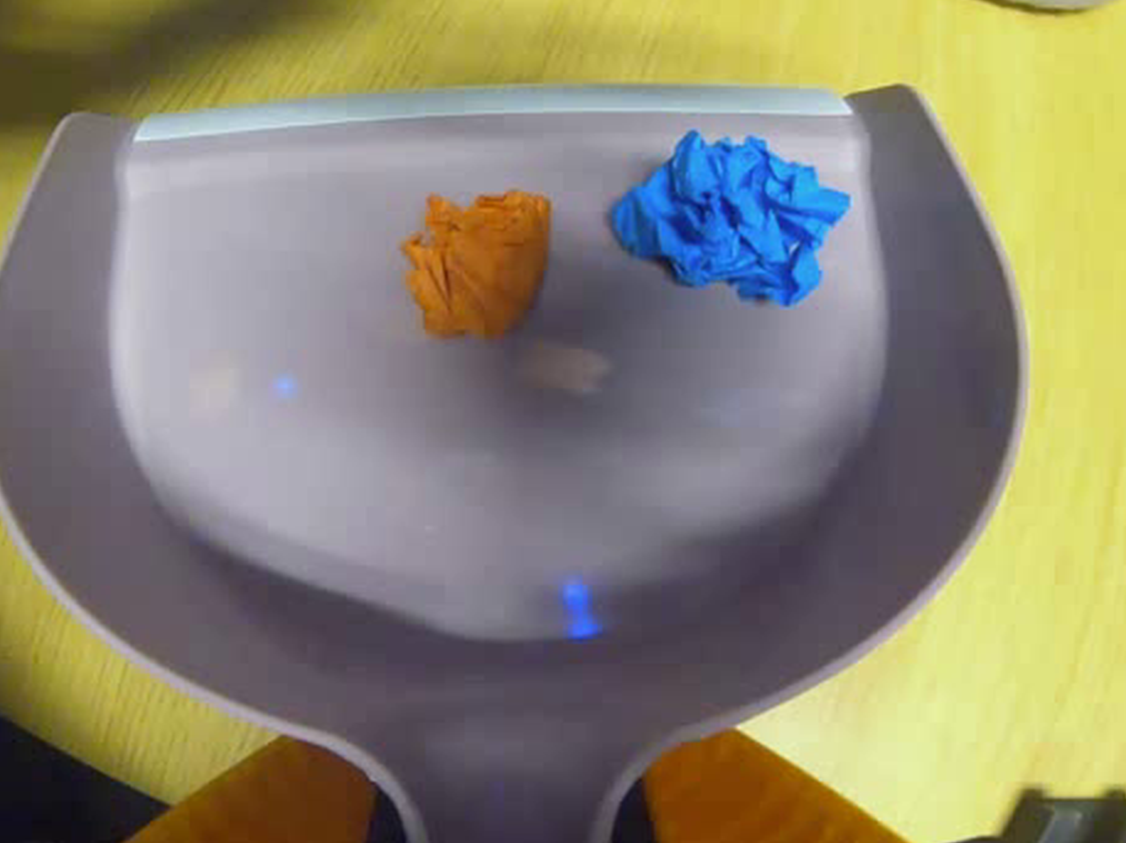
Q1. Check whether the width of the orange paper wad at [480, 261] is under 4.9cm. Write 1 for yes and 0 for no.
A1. 1

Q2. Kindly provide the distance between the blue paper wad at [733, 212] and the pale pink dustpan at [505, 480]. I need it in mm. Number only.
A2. 84

